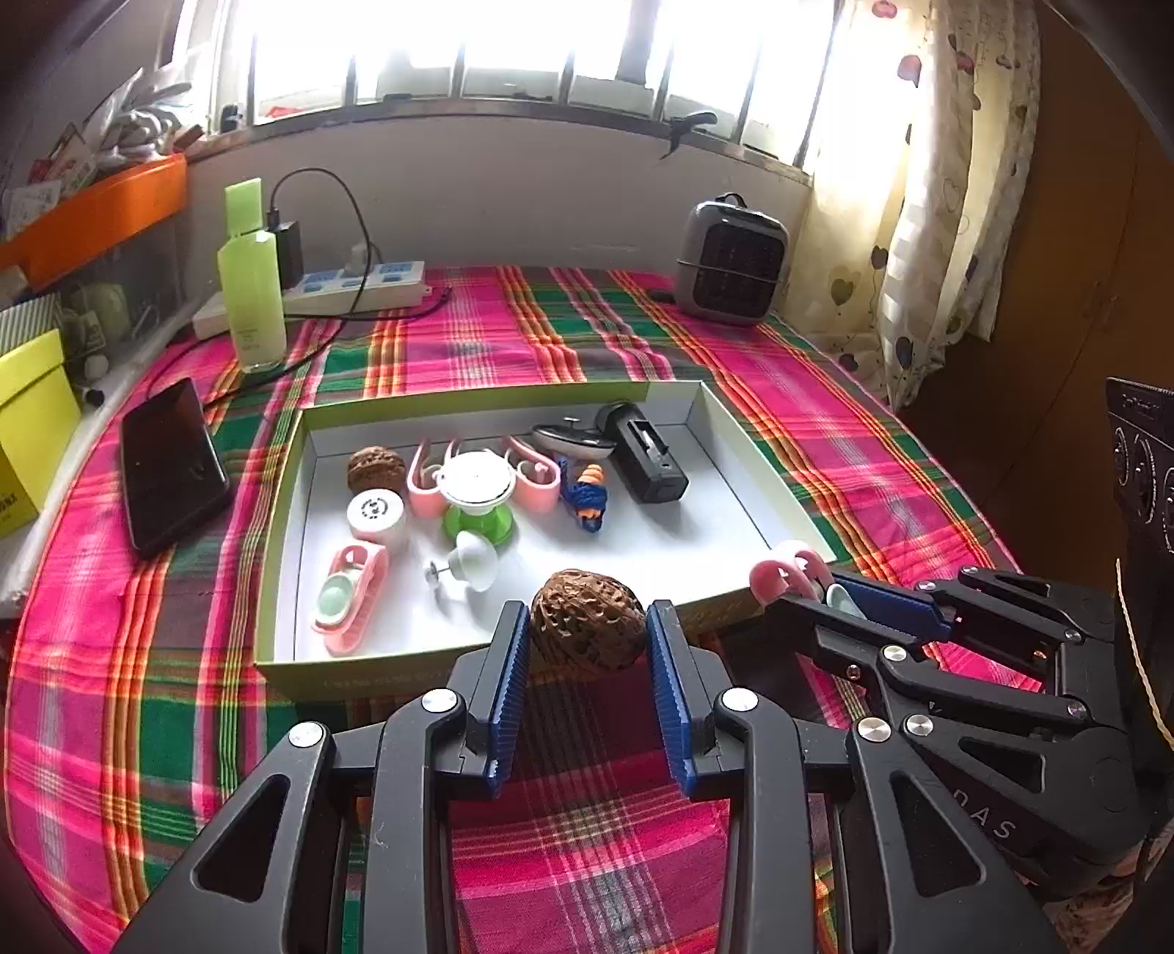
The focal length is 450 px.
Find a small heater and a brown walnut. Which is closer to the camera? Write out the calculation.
Small heater: at (729, 257), depth ≈ 40.5 cm
Brown walnut: at (587, 616), depth ≈ 10.7 cm
Comparison: 10.7 < 40.5
Closer to the camera: brown walnut
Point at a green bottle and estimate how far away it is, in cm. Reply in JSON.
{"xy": [249, 287], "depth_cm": 23.7}
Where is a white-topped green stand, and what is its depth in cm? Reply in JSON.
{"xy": [478, 500], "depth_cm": 18.3}
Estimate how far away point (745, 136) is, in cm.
51.6
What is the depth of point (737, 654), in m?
0.187
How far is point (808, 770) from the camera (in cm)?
6.2
